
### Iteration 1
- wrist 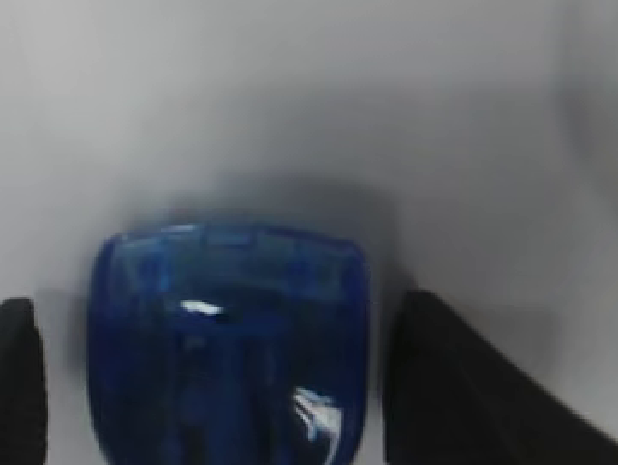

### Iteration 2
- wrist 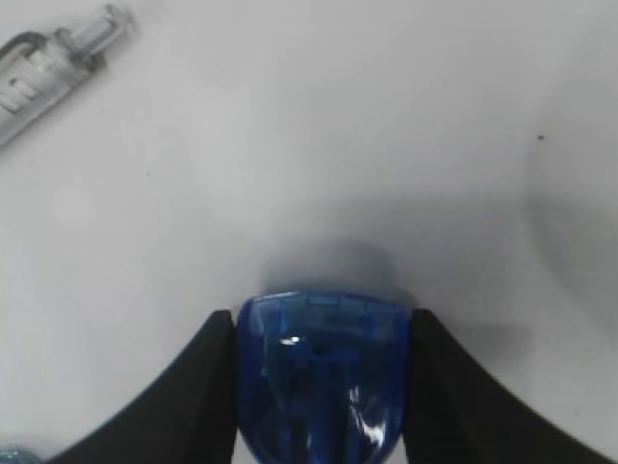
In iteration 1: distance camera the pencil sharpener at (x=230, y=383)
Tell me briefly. I'd estimate 11.0 centimeters.
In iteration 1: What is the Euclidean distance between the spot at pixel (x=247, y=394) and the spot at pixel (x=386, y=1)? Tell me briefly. Around 5.4 centimeters.

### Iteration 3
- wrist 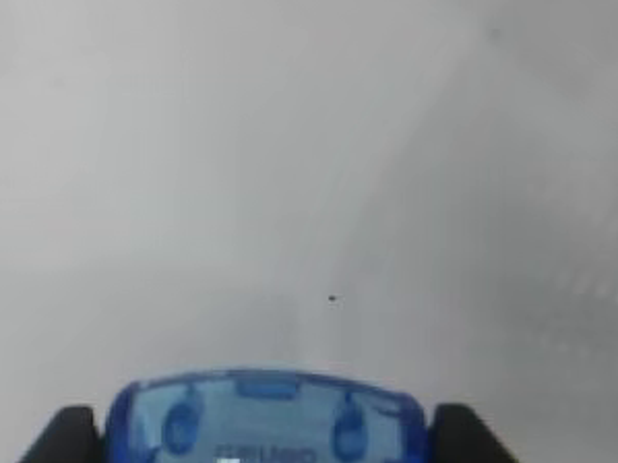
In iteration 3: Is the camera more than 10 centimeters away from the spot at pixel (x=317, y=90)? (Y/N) Y

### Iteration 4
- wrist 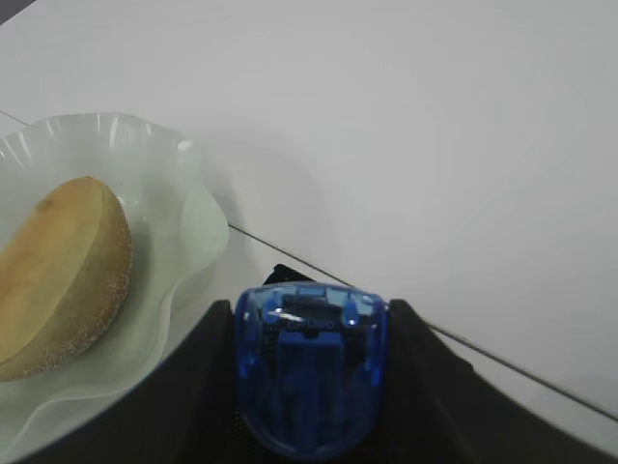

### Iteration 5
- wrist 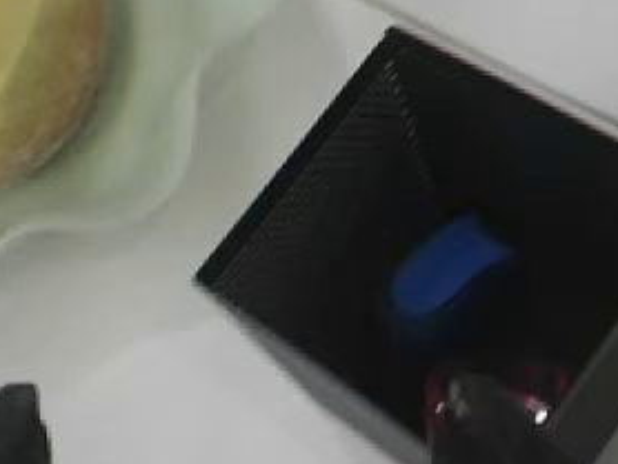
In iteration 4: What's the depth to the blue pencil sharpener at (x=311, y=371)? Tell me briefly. That's 11.0 centimeters.
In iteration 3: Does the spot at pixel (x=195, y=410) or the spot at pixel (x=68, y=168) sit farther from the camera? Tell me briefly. the spot at pixel (x=68, y=168)
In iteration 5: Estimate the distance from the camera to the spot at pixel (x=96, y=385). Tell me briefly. Roughly 33.2 centimeters.
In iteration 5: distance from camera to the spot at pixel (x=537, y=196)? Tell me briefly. The camera is 25.6 centimeters from the spot at pixel (x=537, y=196).
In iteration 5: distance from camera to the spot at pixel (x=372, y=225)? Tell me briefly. Depth: 27.4 centimeters.
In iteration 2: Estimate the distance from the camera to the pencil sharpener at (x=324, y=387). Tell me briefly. 11.1 centimeters from the camera.
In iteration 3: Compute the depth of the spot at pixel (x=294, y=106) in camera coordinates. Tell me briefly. That's 16.3 centimeters.
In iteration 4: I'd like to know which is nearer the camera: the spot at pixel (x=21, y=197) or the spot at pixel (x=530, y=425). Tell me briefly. The spot at pixel (x=530, y=425) is the nearer one.
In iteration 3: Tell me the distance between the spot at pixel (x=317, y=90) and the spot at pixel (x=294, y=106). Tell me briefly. My estimate is 0.5 centimeters.
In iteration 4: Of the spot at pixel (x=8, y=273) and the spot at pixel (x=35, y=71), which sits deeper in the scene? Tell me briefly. The spot at pixel (x=35, y=71) is farther.
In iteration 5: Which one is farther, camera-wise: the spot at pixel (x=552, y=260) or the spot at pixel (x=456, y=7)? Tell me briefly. The spot at pixel (x=456, y=7) sits farther back.
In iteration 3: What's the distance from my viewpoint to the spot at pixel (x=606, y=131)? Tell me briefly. 16.3 centimeters or so.
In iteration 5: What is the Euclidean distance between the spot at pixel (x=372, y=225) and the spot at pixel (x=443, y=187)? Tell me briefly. I'd say 2.7 centimeters.
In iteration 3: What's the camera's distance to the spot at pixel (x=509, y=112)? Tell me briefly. Roughly 16.3 centimeters from the viewpoint.
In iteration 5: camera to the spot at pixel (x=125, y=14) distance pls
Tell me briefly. The camera is 38.9 centimeters from the spot at pixel (x=125, y=14).
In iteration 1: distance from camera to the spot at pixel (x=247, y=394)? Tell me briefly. Roughly 11.1 centimeters from the viewpoint.
